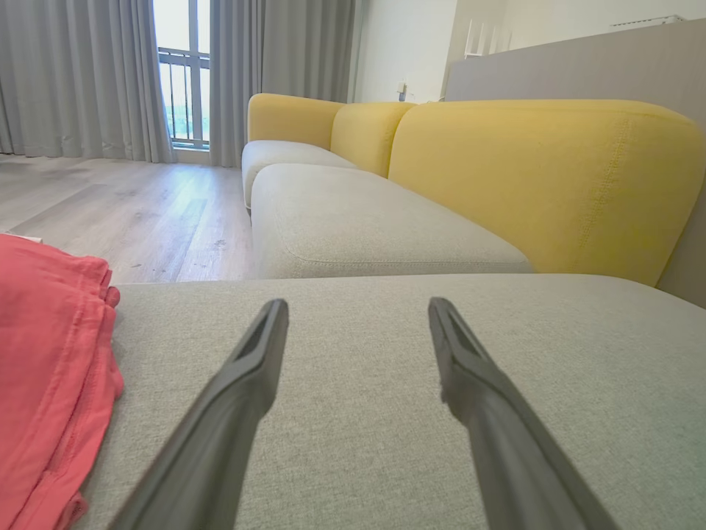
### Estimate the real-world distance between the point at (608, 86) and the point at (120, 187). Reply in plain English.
About 2.56 meters.

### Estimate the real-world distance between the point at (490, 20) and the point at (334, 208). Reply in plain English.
About 1.58 meters.

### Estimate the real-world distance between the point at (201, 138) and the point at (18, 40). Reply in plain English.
About 1.49 meters.

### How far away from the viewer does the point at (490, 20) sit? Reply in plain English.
About 1.76 meters from the camera.

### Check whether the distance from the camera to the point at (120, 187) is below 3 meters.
Yes

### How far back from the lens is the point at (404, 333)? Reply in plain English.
The point at (404, 333) sits about 0.33 meters away.

